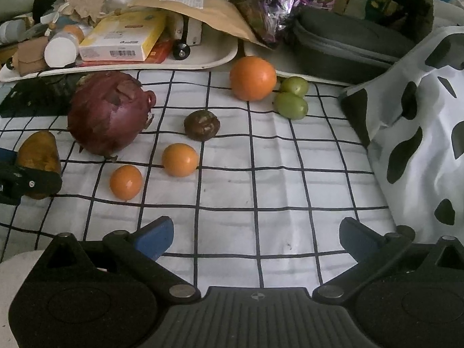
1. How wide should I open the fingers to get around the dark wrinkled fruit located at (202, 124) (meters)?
I'd put it at 0.035 meters.
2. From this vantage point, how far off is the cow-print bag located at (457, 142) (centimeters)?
Estimated at 20.1 centimeters.
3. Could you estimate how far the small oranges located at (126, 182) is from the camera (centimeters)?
I'd say 18.0 centimeters.
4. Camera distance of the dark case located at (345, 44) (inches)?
10.6 inches, roughly.
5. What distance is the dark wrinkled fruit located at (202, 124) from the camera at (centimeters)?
It's 23.1 centimeters away.
